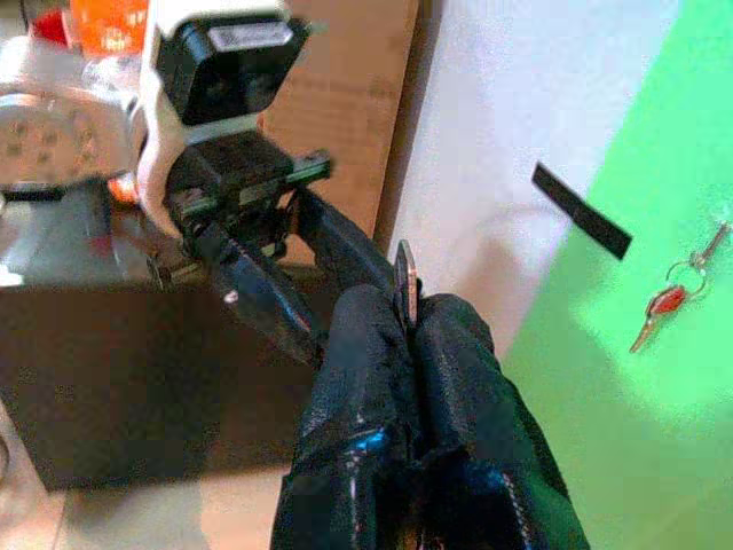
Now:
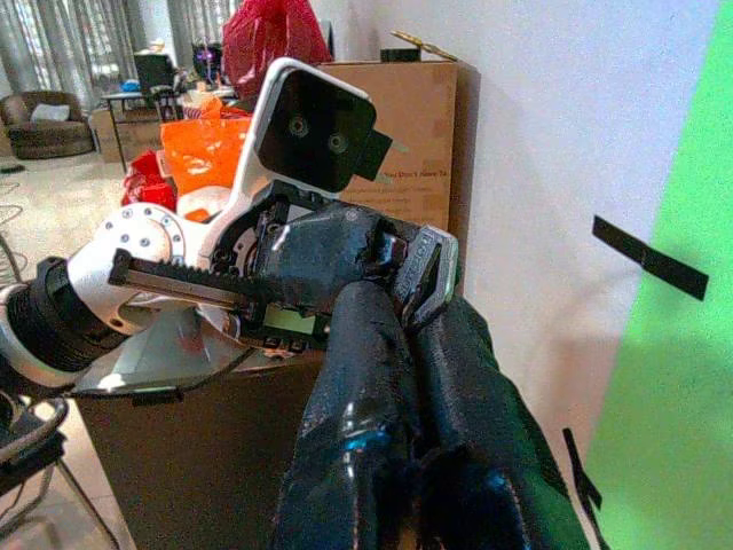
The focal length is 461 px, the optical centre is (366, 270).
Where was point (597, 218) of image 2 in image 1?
[539, 166]
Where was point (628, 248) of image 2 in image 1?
[563, 200]
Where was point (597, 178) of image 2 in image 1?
[546, 124]
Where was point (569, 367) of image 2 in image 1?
[486, 307]
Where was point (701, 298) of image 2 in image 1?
[621, 258]
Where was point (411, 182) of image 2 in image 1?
[357, 98]
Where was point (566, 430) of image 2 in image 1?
hidden
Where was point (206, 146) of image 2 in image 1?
[126, 12]
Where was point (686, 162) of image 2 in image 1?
[636, 122]
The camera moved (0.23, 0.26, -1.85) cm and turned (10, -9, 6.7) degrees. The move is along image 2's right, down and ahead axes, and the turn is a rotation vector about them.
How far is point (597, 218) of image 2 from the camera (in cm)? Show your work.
Match in image 1: (539, 166)
Lens distortion: small
With the camera's turn undone = (539, 166) rotated by (-10, 9, -6.7) degrees = (611, 219)
Disparity in x = 611 − 597 = 14 px
Pixels from centre = 611 − 366 = 245 px
Depth = (focal length × move right − pixels from centre × move ahead) / disparity = (461 × 0.23 − 245 × (-1.85)) / 14 = (106.03 − (-453.25)) / 14 = 559.28 / 14 = 39.9 cm
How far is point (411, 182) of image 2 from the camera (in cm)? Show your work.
Match in image 1: (357, 98)
Lens distortion: small
With the camera's turn undone = (357, 98) rotated by (-10, 9, -6.7) degrees = (414, 182)
Disparity in x = 414 − 411 = 3 px, too small to triangulate
Depth by eye ≈ 64.1 cm
